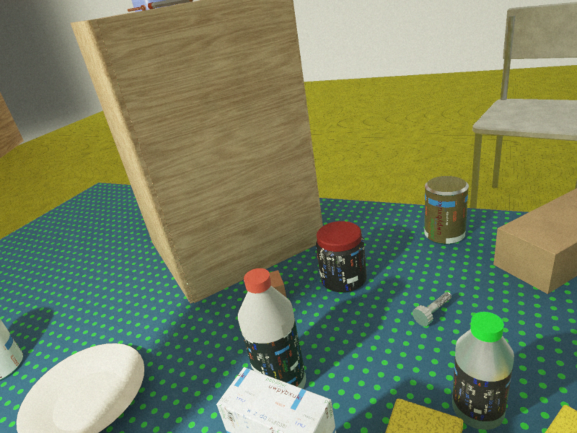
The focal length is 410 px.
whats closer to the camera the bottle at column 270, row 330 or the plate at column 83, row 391 the bottle
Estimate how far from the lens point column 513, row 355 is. 0.432 meters
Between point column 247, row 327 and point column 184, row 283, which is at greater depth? point column 184, row 283
